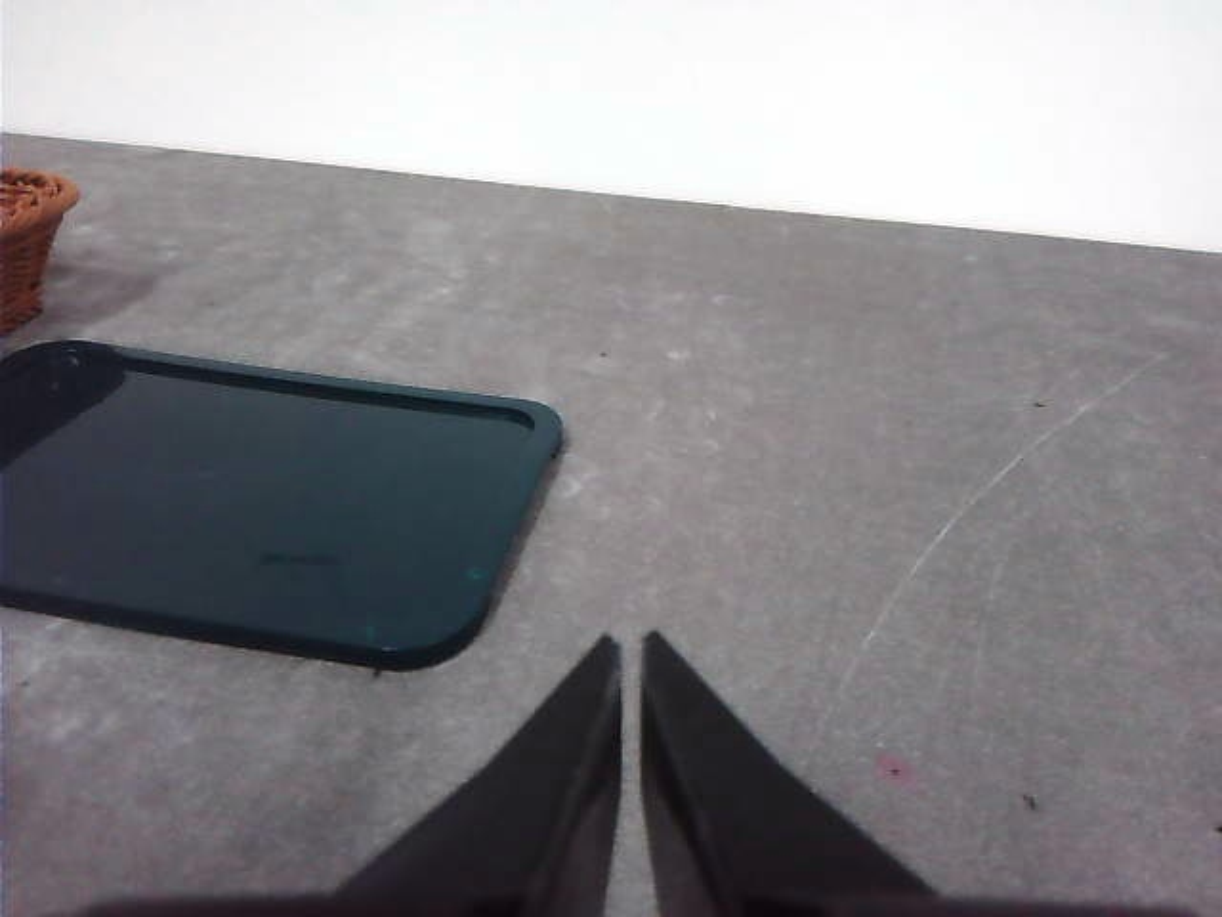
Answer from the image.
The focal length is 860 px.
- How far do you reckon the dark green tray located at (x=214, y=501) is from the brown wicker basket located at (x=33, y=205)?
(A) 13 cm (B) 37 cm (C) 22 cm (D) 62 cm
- C
